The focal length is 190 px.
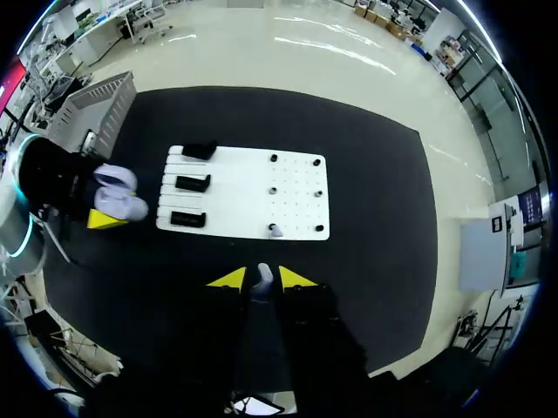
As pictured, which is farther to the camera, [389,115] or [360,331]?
[389,115]

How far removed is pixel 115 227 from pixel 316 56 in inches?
21.43

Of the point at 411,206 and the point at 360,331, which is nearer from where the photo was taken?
the point at 360,331

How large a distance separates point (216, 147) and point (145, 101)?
0.936 ft

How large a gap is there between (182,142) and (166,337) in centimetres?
37.5

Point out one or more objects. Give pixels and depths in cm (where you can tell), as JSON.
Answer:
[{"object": "board", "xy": [254, 205], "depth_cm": 30.1}, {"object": "small white earbud", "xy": [262, 274]}, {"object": "grey slatted basket", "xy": [91, 111]}, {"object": "case", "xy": [120, 194], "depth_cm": 11.6}]

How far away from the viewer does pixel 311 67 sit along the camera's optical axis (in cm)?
32.8

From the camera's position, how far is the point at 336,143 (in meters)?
0.35

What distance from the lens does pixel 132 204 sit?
0.398ft

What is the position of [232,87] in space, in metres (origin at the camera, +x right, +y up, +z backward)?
(-0.084, 0.270, -0.364)

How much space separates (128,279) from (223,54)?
50.0 cm

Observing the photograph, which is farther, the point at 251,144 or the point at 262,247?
the point at 251,144

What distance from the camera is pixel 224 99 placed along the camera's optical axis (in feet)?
1.16

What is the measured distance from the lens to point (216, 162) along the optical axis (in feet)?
1.02

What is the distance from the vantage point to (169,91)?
0.35 m

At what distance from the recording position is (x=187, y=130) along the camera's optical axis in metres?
0.33

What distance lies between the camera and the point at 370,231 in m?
0.32

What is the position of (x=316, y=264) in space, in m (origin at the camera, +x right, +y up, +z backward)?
(0.082, -0.104, -0.295)
